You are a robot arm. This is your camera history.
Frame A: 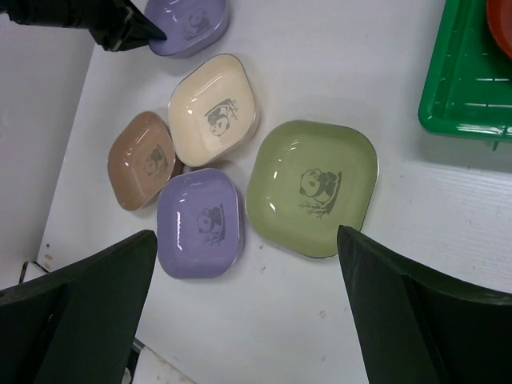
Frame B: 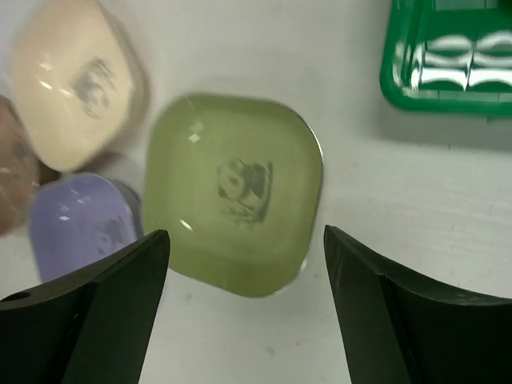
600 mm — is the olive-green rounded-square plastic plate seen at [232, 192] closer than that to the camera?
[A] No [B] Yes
B

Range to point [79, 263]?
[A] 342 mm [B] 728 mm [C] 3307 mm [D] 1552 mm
A

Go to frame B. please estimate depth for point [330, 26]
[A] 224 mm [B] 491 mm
A

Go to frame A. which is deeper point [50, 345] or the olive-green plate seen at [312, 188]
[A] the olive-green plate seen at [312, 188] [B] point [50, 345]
A

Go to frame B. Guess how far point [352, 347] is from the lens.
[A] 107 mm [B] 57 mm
A

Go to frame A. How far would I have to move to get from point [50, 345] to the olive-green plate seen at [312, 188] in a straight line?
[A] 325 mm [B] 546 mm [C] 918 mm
A

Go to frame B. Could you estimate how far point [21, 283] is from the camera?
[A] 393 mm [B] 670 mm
A

